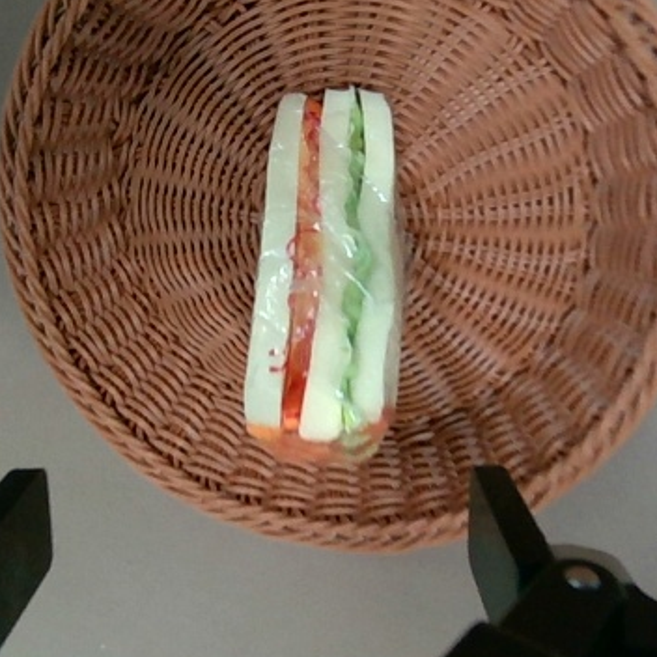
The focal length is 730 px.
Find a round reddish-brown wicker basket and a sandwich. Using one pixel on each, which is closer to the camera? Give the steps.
Round reddish-brown wicker basket: pixel (118, 62), depth ≈ 31.9 cm
Sandwich: pixel (327, 271), depth ≈ 25.2 cm
Comparison: 25.2 < 31.9
Answer: sandwich
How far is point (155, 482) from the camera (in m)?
0.33
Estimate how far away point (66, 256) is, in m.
0.33
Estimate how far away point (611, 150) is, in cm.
29.5
